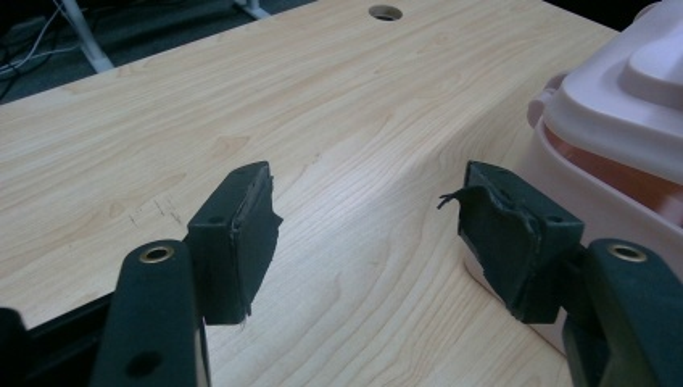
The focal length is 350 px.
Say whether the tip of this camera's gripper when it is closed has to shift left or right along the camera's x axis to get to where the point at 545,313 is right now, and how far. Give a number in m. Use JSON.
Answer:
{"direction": "right", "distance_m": 0.037}

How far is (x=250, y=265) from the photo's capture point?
8.4cm

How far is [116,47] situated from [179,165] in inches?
61.12

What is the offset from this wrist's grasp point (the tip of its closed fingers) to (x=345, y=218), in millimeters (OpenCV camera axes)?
(-7, 12, 168)

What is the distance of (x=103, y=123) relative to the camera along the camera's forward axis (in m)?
0.329

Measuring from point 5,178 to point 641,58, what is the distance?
43.3cm

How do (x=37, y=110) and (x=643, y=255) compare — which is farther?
(x=37, y=110)

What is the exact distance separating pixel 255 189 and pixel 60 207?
0.266 meters

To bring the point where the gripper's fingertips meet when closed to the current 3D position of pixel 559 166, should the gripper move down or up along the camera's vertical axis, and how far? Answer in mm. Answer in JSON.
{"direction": "up", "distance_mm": 20}

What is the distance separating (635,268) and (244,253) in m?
0.078

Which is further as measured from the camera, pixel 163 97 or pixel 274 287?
pixel 163 97

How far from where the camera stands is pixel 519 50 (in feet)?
1.515

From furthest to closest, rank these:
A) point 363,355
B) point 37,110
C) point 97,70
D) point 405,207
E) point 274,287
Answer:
point 97,70, point 37,110, point 405,207, point 274,287, point 363,355

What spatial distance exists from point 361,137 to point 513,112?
0.177m

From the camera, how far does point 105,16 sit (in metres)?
1.615

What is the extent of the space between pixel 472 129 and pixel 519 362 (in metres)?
0.221

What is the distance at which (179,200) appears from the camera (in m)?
0.281

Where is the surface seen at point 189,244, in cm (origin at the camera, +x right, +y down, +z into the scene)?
(-3.3, 1.1, 7.6)

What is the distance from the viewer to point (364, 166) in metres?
0.316

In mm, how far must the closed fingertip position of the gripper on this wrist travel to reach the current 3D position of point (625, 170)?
118

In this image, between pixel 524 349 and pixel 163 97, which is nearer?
pixel 524 349

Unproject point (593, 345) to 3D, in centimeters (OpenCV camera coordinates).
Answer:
(4.8, 2.9, 6.6)

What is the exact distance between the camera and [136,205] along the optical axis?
0.904 feet

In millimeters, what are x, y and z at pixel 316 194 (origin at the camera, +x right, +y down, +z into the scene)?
(-21, 0, 294)

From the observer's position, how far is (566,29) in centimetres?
50.9

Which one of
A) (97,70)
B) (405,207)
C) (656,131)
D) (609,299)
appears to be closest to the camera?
(609,299)

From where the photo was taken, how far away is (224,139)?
326 mm
